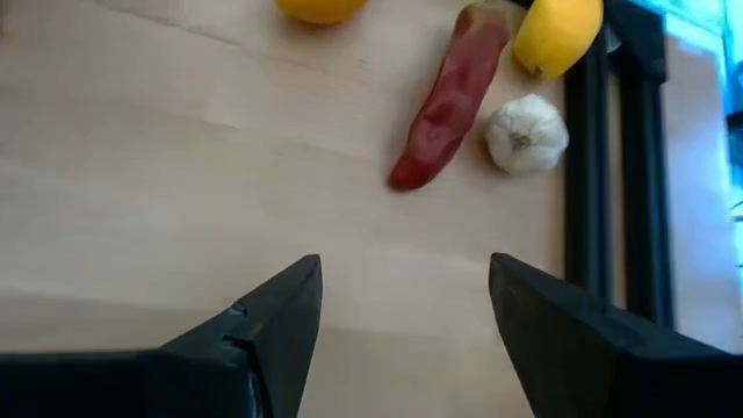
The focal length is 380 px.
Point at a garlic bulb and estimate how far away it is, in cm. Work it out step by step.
Pixel: (527, 137)
Endpoints: (513, 100), (537, 170)
Span in pixels = sqrt((537 - 513)**2 + (170 - 100)**2) = 74 px
True span ~ 4.6 cm
Depth = focal length * true span / span in pixels = 380 * 4.6 / 74 = 23.6 cm
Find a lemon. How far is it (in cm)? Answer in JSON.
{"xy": [557, 33], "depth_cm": 24.8}
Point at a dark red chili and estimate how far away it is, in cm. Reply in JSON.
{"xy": [447, 105], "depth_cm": 22.2}
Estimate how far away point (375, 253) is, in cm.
22.0
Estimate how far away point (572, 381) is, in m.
0.071
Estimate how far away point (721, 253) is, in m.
0.320
